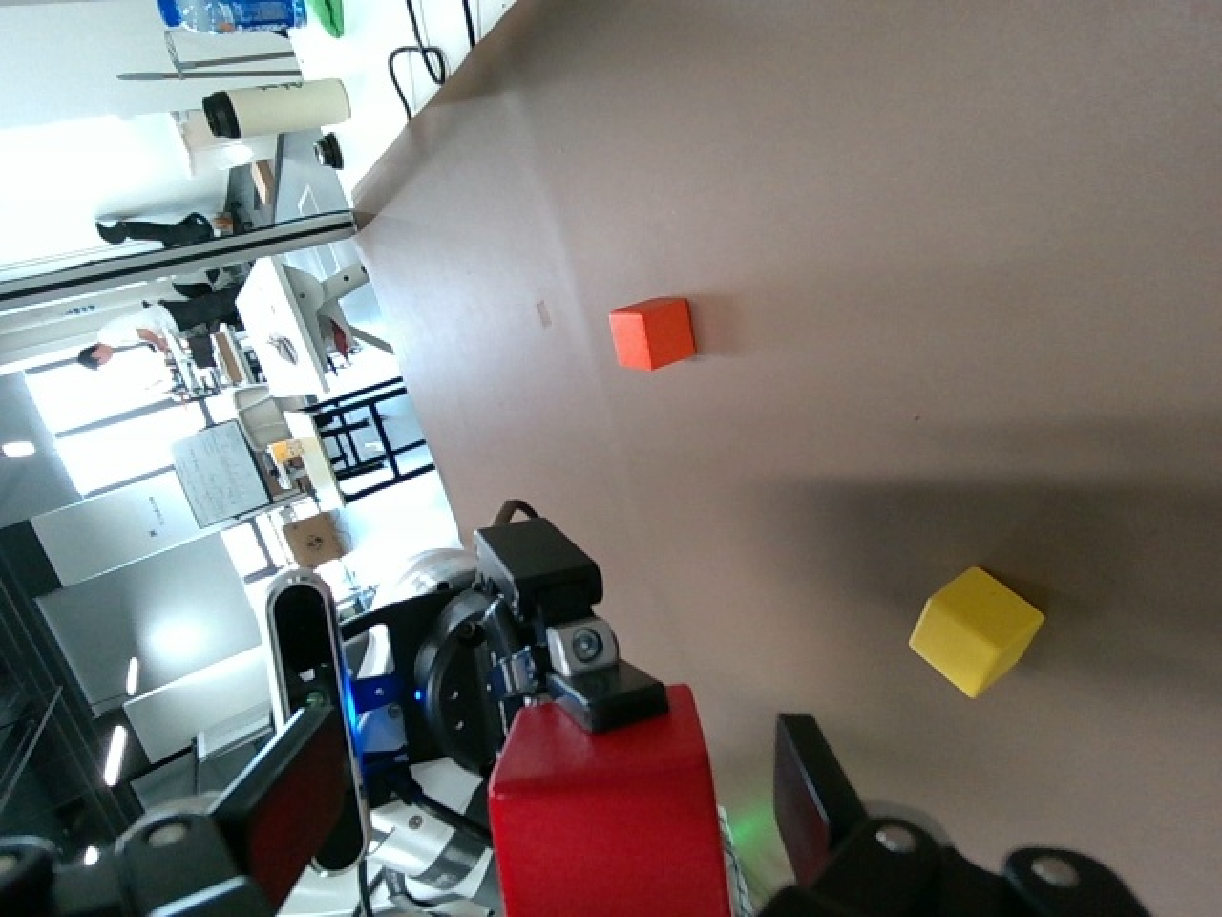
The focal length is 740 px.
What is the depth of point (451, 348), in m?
1.172
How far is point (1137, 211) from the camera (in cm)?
32.8
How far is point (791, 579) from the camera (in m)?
0.640
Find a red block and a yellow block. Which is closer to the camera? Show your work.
Red block: pixel (604, 820), depth ≈ 14.5 cm
Yellow block: pixel (974, 631), depth ≈ 43.4 cm
Compare the depths: 14.5 < 43.4
Closer to the camera: red block
